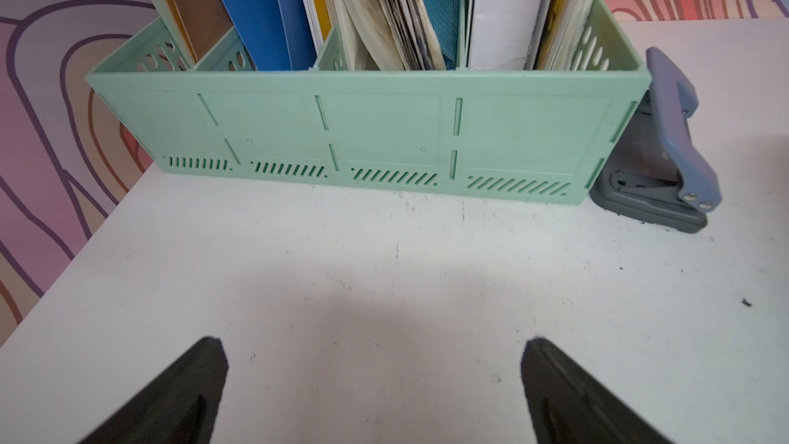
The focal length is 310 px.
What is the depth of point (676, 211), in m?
0.179
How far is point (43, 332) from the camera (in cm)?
19.4
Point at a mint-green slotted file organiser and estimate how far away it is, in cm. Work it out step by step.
Position in the image: (499, 135)
Endpoints: (124, 123), (641, 98)
Size in the image = sqrt((641 - 124)**2 + (123 - 98)**2) = 518 px
Actual size ~ 31.5 cm
Distance from the camera = focal length * actual size / size in the image = 310 * 31.5 / 518 = 18.9 cm
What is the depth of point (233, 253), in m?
0.212
